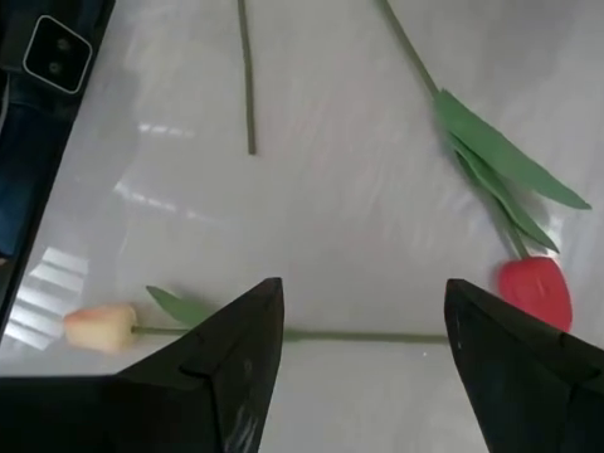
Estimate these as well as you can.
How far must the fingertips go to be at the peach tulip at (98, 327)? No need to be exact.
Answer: approx. 232mm
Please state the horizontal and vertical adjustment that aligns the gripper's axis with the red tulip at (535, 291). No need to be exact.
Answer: 100mm to the right / 53mm down
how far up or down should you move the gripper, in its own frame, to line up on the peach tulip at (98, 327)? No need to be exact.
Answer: 99mm down
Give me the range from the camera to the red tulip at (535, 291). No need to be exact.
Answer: approx. 219mm
